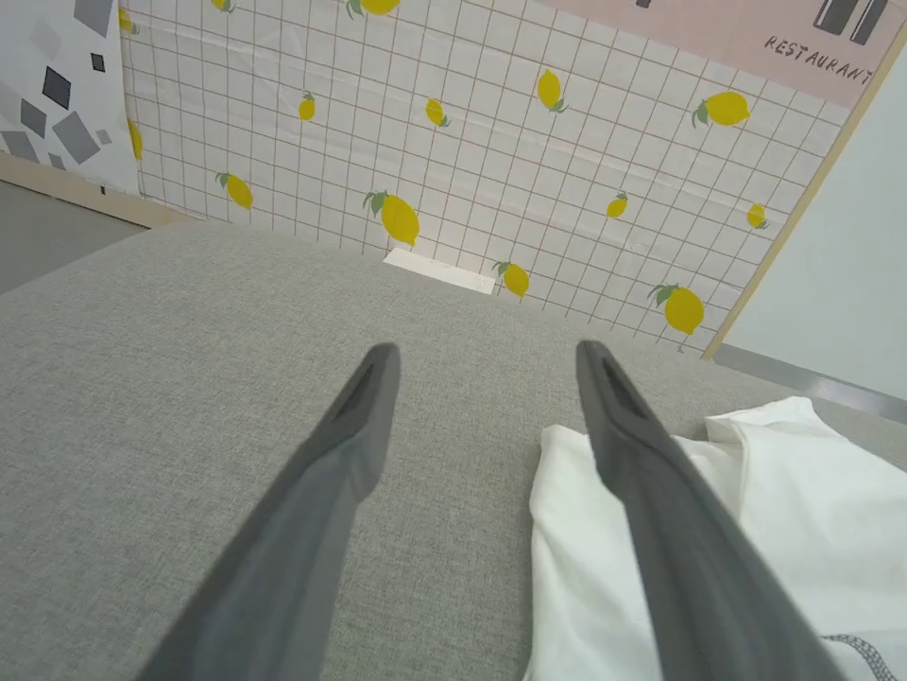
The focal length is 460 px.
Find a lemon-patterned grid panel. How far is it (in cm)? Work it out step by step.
Pixel: (453, 142)
Edge pixels: (122, 41), (781, 225)
Span in the image = √((781 − 122)² + (225 − 41)²) = 684 px
Physical span ≈ 124.6 cm
Distance = focal length × physical span / span in the image = 460 × 124.6 / 684 = 83.8 cm
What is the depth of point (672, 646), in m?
0.060
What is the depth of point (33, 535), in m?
0.167
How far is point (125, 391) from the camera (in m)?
0.234
